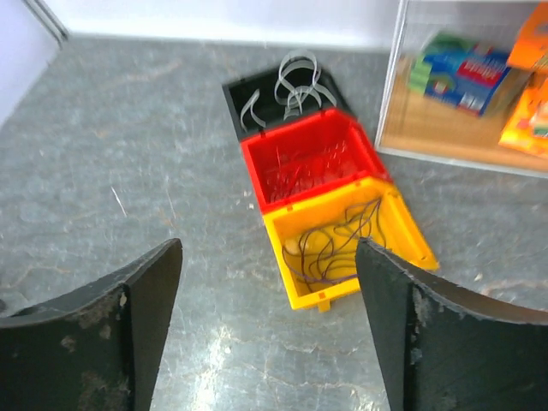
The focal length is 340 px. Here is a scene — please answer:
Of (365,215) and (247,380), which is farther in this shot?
(365,215)

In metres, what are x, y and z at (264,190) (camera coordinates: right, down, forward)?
(-0.011, -0.020, 0.444)

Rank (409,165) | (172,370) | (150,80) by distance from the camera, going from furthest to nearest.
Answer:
(150,80) > (409,165) > (172,370)

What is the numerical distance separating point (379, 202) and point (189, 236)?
27.9 cm

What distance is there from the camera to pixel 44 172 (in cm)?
62.2

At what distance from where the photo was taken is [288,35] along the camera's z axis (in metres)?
0.658

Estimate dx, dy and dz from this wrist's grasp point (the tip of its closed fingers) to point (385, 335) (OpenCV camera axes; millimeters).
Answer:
(41, 26, -35)

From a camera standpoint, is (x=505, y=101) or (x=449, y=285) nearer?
(x=449, y=285)

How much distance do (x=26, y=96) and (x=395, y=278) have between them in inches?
35.49

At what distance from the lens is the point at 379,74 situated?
577 mm

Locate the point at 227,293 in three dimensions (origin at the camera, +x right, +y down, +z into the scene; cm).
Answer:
(-6.2, 11.9, 45.6)

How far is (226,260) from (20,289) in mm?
337

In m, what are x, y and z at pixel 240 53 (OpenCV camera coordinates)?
(-0.065, -0.305, 0.667)

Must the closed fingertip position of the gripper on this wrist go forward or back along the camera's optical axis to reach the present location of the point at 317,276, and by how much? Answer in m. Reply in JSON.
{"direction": "forward", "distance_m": 0.291}

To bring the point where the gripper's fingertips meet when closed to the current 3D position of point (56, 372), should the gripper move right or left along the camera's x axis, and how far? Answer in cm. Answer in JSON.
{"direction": "left", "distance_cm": 3.9}

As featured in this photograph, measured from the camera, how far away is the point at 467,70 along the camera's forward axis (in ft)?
1.491

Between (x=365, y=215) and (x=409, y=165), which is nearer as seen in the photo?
(x=365, y=215)

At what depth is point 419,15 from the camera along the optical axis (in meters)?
0.545

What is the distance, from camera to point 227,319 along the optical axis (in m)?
0.441

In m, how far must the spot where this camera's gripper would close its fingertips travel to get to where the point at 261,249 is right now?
0.329

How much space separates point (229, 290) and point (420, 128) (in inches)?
14.46

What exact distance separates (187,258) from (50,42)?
0.753 m

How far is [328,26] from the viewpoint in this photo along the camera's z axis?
626mm

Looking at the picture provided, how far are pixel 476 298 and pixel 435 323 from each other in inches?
0.51

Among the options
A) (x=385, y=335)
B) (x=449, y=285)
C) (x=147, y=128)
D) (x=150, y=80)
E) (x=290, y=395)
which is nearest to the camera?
(x=449, y=285)

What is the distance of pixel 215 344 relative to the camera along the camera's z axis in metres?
0.429

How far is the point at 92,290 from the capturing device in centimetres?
9.0
